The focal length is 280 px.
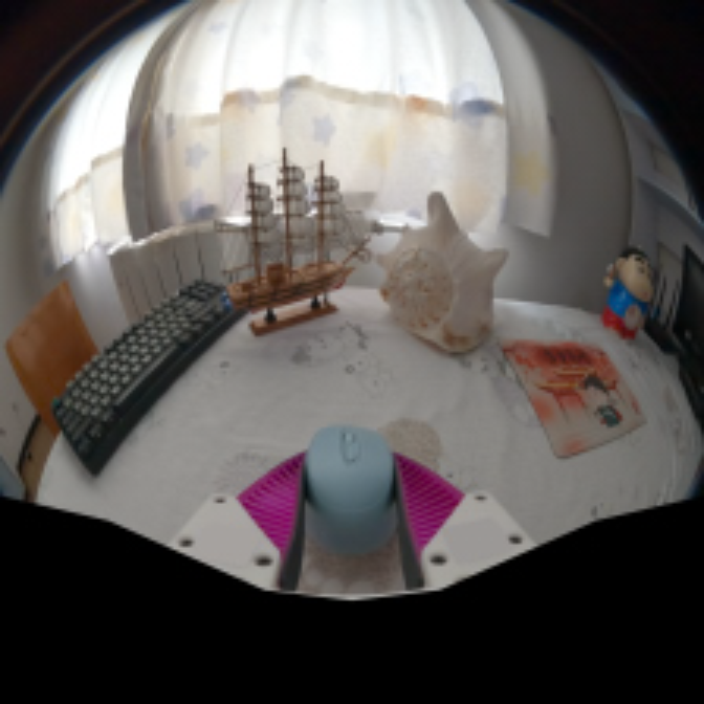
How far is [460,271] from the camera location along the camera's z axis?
30.7 centimetres

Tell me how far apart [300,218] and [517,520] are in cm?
38.4

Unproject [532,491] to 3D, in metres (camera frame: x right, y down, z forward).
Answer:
(0.159, 0.124, 0.178)

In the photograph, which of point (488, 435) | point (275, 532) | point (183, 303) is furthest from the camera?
point (183, 303)

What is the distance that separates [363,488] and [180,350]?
0.910 ft

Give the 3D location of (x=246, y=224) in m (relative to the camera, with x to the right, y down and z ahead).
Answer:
(-0.118, -0.141, 0.269)

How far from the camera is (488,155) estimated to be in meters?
0.39

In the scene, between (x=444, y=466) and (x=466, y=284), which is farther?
(x=466, y=284)

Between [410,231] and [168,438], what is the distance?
0.39m

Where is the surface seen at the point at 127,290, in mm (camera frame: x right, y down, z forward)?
(-738, -197, 651)

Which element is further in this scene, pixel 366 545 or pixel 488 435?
pixel 488 435

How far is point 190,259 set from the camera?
59.9cm

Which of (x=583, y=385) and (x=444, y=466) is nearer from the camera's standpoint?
(x=444, y=466)

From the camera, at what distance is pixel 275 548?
0.07 meters

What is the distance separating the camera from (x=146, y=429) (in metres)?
0.21

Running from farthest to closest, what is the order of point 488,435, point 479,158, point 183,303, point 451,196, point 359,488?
point 451,196
point 479,158
point 183,303
point 488,435
point 359,488

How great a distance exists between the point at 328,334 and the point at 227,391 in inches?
5.89

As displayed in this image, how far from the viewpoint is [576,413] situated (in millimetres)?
243

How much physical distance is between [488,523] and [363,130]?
27.55 inches

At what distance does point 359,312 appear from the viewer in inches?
16.08

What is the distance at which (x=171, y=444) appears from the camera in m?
0.21

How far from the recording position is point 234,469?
0.652ft

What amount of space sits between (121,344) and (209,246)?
40.8 cm
